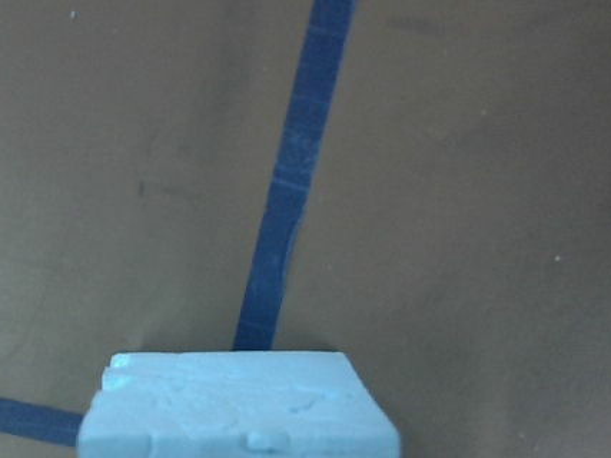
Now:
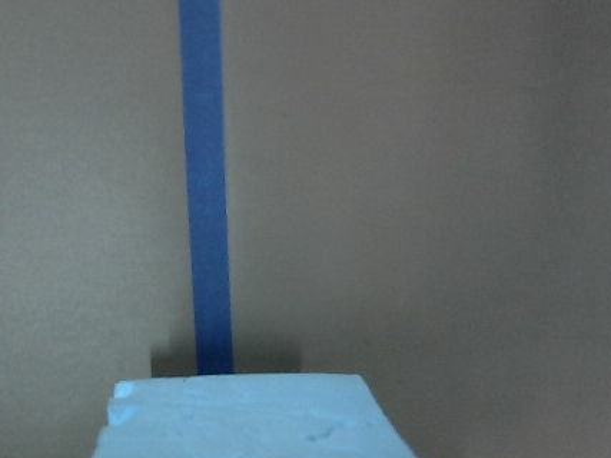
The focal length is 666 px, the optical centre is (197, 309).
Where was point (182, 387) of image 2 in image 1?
moved
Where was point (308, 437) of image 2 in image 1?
moved
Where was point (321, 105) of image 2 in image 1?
out of view
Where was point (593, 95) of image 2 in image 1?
out of view
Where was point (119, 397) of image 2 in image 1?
moved
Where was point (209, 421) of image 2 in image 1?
moved
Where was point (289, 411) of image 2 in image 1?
moved
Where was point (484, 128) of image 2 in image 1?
out of view
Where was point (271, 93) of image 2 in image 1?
out of view
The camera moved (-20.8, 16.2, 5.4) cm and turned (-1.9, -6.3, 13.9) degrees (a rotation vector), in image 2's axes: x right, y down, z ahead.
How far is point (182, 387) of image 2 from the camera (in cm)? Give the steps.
Match in image 1: it moved, so can't triangulate
Depth by eye ≈ 15.3 cm
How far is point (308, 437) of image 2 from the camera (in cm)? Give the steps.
Match in image 1: it moved, so can't triangulate
Depth by eye ≈ 12.7 cm
